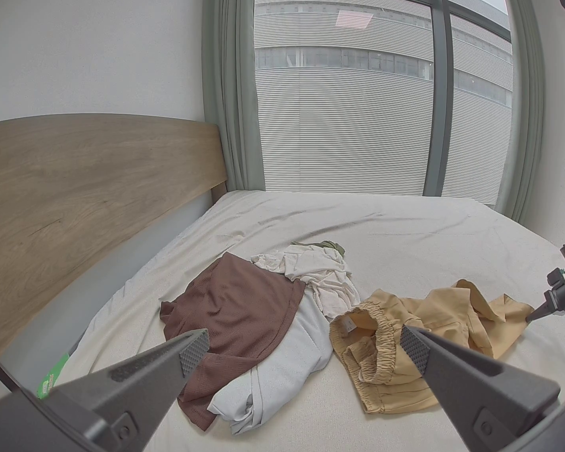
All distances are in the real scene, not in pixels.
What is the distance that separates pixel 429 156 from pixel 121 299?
196.9 cm

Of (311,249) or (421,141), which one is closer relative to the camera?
(311,249)

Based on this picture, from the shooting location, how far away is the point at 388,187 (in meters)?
1.458

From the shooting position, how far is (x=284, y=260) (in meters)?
0.569

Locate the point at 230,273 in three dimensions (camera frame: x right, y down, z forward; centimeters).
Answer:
(-12.5, 11.3, 47.7)

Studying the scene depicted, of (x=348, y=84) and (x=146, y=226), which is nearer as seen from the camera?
(x=146, y=226)

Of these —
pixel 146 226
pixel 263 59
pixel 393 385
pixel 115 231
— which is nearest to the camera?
pixel 393 385

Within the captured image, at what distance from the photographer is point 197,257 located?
2.095 ft

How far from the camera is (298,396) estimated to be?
0.868 feet

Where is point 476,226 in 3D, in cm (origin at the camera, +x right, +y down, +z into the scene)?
(99.5, 0.3, 78.5)

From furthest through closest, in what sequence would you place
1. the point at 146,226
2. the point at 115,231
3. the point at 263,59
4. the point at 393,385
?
the point at 263,59 > the point at 146,226 > the point at 115,231 > the point at 393,385

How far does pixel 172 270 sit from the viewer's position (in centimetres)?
55.9

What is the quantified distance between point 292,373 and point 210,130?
1.308 meters

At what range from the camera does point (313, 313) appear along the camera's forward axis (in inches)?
16.06

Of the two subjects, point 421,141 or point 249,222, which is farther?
point 421,141

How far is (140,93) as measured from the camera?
0.649 meters

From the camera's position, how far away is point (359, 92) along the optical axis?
123.9 centimetres

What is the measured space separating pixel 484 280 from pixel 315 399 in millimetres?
606

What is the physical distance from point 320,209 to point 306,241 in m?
0.356

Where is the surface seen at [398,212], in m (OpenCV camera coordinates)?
(0.616, -0.075, 0.987)

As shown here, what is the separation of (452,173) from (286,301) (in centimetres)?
168.8

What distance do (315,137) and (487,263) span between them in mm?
1268

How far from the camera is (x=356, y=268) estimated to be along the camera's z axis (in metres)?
0.577
